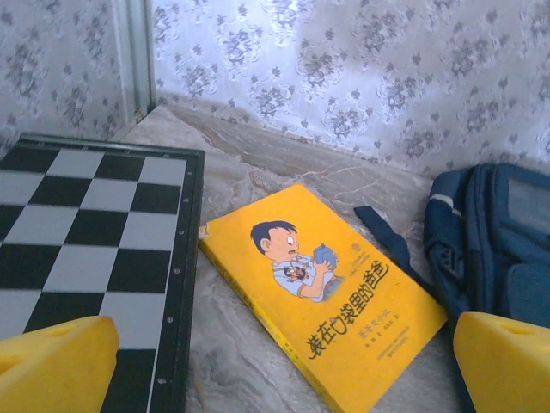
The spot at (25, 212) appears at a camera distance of 11 in.
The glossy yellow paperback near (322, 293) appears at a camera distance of 12 in.
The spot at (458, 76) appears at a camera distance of 17 in.
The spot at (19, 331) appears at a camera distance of 8 in.
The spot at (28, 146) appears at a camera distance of 13 in.
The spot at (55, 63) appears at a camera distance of 14 in.
